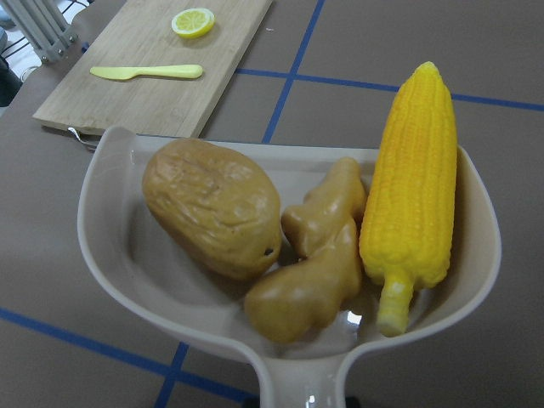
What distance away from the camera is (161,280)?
229 millimetres

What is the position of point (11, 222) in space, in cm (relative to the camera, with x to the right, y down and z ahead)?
(-31.1, 2.0, 47.0)

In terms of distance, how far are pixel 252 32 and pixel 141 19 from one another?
184 mm

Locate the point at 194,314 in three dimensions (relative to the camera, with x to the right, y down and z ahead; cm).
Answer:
(-4.3, 6.1, 22.0)

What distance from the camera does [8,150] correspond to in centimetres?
52.4

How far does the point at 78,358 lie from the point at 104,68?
1.299ft

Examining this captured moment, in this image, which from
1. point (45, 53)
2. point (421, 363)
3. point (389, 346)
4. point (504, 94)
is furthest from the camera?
point (45, 53)

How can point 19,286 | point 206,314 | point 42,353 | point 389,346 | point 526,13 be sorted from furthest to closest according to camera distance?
point 526,13, point 19,286, point 42,353, point 206,314, point 389,346

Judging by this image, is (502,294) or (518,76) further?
(518,76)

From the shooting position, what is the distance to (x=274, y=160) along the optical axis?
10.54 inches

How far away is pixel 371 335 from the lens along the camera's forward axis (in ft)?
0.69

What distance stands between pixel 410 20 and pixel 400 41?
43 mm

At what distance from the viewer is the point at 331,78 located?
0.52 metres

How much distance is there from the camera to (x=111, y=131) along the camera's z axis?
0.24 metres

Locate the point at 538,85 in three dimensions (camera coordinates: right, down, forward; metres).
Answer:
(0.321, -0.145, 0.472)

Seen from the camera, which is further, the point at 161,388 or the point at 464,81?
the point at 464,81

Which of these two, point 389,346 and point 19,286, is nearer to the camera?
point 389,346

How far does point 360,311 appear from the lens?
21.8cm

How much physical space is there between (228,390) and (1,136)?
0.46m

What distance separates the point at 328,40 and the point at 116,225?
1.429 feet

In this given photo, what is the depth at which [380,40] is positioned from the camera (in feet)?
1.77

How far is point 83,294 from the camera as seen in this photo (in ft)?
1.37

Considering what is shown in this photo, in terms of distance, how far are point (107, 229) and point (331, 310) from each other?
5.13 inches
